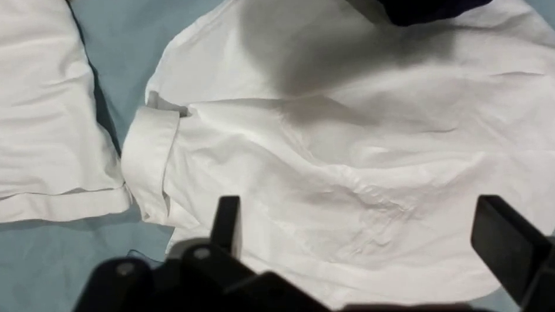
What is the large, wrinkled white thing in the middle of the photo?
It looks like a white piece of clothing, probably a shirt with a cuff.

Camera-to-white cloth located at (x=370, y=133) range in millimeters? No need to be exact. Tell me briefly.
The white cloth located at (x=370, y=133) sits about 348 millimetres away.

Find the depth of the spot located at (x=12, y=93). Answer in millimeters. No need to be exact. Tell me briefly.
Its depth is about 423 millimetres.

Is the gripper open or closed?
The gripper is open, with its two black fingers wide apart.

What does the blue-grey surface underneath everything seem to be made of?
Fabric, like a sheet

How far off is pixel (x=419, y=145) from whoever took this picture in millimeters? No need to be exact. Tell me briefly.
Its depth is about 345 millimetres.

